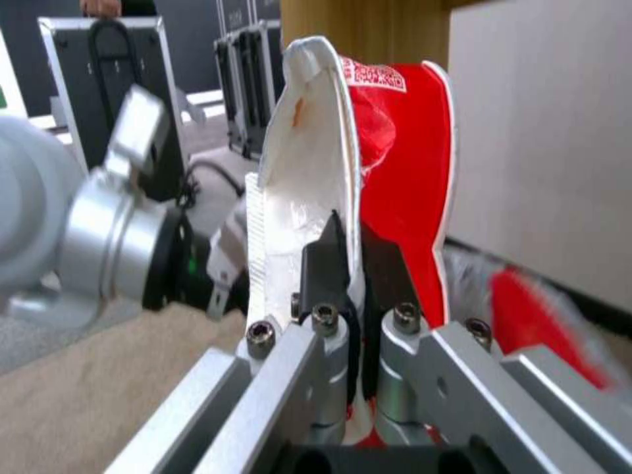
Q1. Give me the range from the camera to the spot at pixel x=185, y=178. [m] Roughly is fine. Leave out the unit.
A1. 1.7

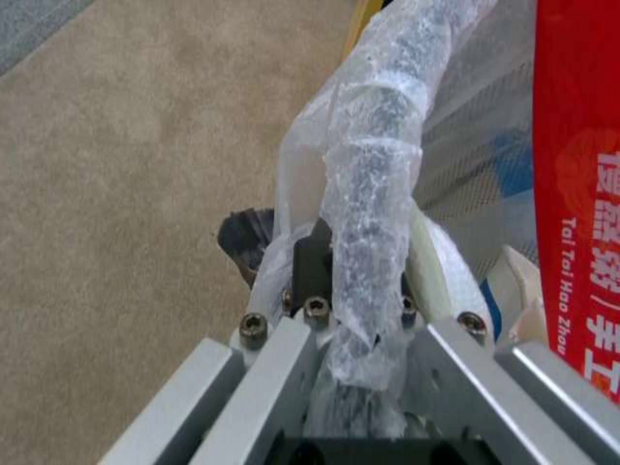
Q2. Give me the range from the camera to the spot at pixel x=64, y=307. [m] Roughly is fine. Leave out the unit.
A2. 0.4

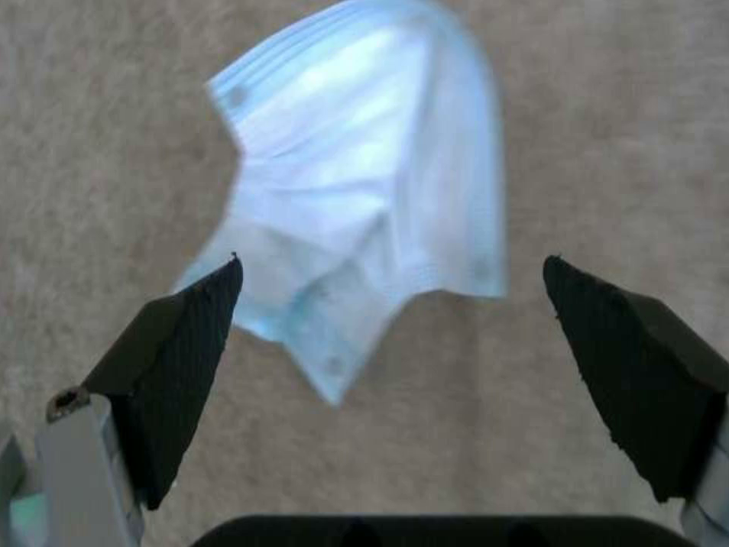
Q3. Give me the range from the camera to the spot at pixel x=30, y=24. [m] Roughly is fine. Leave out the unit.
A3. 0.2

